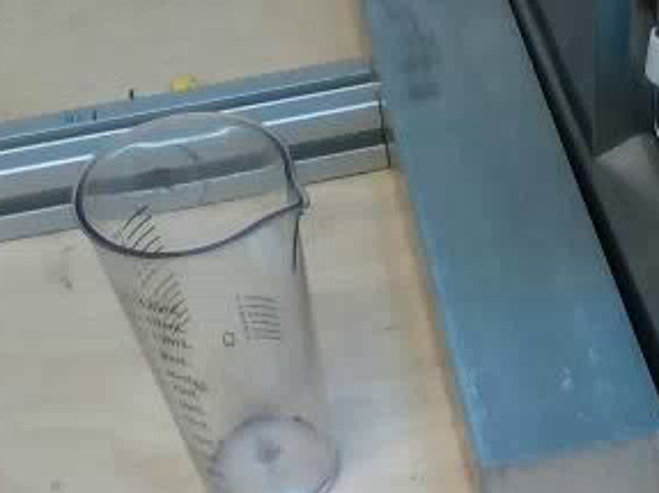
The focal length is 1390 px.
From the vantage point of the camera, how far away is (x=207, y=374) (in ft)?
1.171

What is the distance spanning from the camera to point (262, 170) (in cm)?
36.1

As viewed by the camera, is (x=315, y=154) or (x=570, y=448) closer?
(x=570, y=448)

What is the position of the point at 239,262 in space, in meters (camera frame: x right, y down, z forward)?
(-0.021, 0.004, 0.331)

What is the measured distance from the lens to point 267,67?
57.2 centimetres

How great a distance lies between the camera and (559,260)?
1.303 ft

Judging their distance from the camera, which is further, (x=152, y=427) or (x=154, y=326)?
(x=152, y=427)

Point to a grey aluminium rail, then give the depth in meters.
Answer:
(35,163), 0.501 meters

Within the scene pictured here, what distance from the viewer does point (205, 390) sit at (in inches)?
14.27

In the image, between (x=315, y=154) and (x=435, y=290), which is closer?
(x=435, y=290)

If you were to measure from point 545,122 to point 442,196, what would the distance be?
4.6 centimetres

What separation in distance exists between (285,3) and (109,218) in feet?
0.881

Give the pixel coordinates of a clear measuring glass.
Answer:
(212, 322)

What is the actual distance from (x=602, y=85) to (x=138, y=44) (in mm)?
240

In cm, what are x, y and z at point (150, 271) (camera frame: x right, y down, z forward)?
(-4.1, 0.6, 32.9)

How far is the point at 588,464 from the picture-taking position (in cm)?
35.0

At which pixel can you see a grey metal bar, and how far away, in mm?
[506, 253], 402 mm

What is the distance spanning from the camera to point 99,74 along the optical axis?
1.915 ft

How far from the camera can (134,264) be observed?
0.328 m
